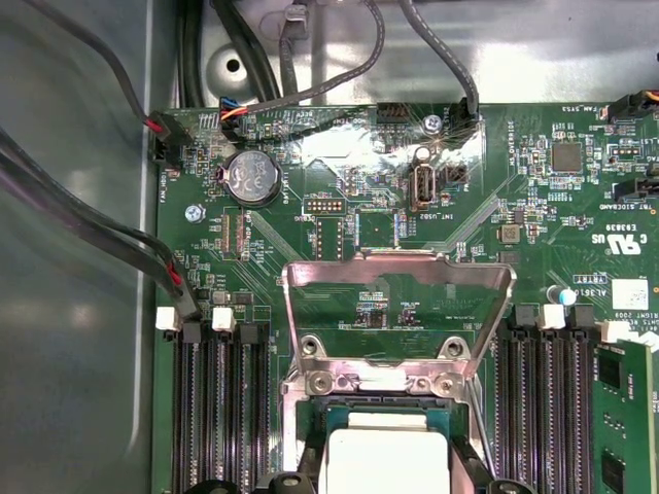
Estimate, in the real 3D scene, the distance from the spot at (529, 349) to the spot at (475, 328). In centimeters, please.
2.1 centimeters.
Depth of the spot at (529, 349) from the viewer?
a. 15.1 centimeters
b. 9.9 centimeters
a. 15.1 centimeters
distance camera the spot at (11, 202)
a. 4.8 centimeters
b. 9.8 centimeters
b. 9.8 centimeters
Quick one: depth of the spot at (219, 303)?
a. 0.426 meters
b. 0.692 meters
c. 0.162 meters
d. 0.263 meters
c. 0.162 meters
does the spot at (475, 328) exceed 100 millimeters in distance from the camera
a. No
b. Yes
b. Yes
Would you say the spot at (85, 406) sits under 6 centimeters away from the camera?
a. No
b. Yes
a. No
